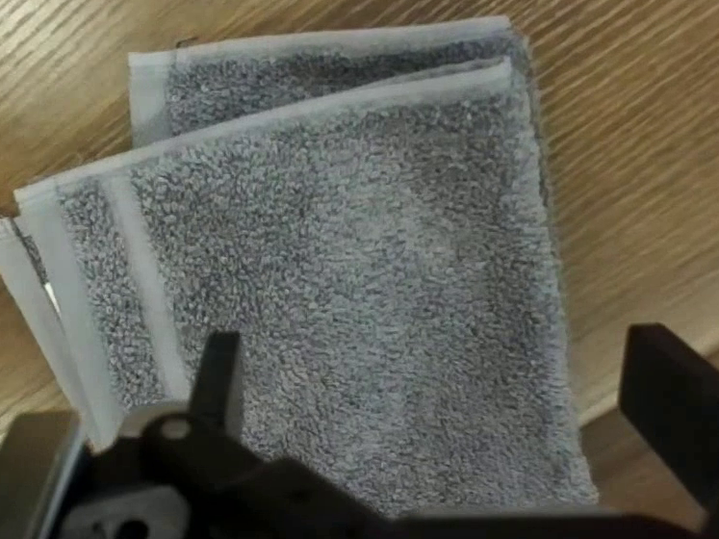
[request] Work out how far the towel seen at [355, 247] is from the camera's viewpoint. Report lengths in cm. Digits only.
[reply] 25
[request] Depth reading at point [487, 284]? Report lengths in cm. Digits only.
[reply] 26
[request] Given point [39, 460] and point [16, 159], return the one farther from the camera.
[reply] point [16, 159]
